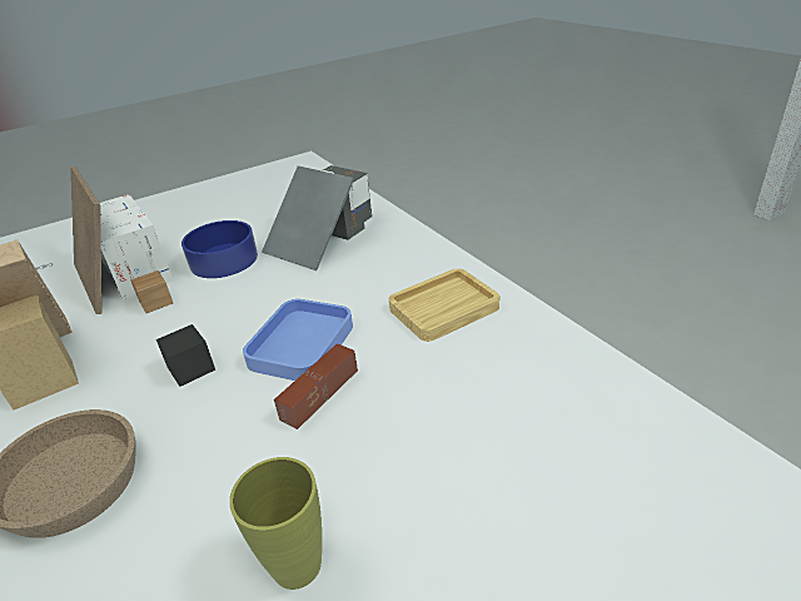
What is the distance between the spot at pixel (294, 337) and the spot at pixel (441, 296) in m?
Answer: 0.167m
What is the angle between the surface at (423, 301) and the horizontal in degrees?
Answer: 0°
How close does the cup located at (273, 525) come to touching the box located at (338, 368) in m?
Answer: 0.104m
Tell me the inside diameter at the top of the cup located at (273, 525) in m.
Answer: 0.048m
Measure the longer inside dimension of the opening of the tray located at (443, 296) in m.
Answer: 0.089m
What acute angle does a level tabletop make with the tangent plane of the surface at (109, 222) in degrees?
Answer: 0°
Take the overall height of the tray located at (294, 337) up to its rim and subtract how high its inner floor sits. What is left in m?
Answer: 0.014m
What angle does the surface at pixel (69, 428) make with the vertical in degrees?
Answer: 18°
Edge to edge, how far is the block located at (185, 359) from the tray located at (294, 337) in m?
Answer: 0.031m
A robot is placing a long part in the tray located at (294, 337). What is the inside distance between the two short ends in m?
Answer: 0.097m
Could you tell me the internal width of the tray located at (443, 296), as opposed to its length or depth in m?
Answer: 0.067m
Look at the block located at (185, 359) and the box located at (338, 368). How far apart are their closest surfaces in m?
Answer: 0.106m
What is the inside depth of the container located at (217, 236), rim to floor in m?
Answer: 0.034m
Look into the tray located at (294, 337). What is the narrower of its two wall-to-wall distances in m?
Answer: 0.076m
